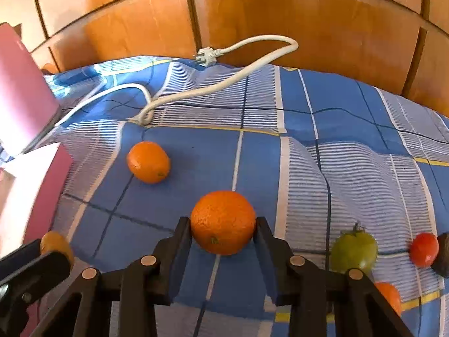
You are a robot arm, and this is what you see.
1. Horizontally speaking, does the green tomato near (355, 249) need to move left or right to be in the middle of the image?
left
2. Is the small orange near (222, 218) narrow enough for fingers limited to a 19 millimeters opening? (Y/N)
N
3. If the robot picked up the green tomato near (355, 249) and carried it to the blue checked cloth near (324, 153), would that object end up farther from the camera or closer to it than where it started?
farther
